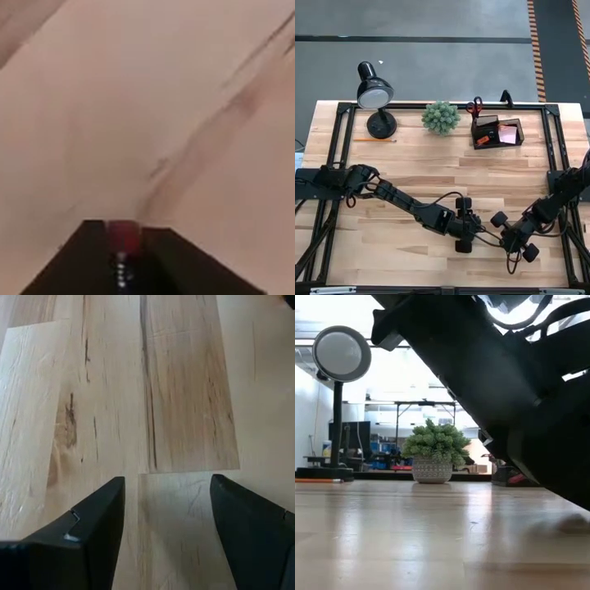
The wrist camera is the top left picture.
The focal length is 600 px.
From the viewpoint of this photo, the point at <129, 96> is 110 millimeters away.
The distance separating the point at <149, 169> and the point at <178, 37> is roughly 25 millimeters.
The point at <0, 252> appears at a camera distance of 104 millimeters.
